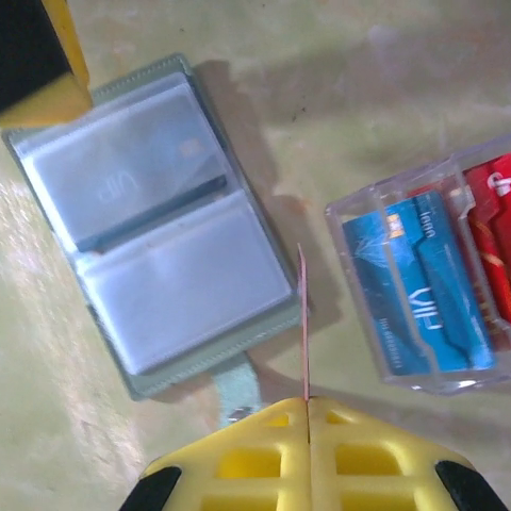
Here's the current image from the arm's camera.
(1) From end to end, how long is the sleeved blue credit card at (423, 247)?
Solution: 3.3 in
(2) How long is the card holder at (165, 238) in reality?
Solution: 6.2 in
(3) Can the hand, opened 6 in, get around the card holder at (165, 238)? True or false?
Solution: true
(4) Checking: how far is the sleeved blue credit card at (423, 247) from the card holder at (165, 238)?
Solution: 5.1 in
